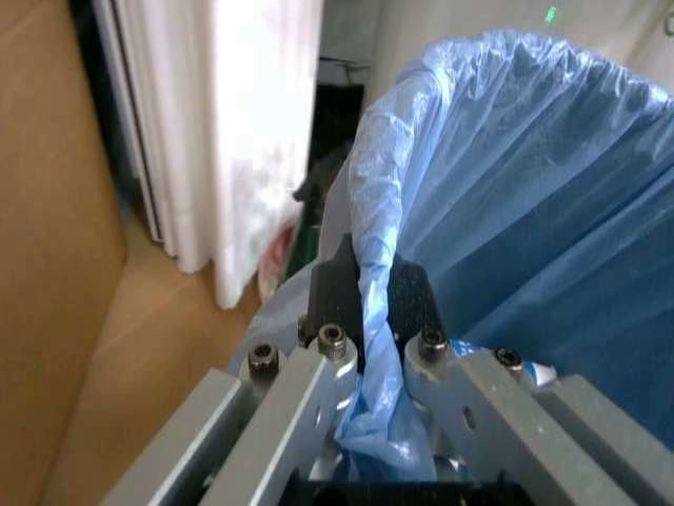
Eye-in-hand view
### Distance of the point at (608, 286) from camera < 0.3 m? Return JSON.
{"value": true}

### Camera-to-blue bag liner at (527, 200) range, in m? Return JSON.
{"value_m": 0.199}

### What is the direct line distance between the point at (74, 406) and the blue bag liner at (527, 200), in m? Return JSON.
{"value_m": 0.535}

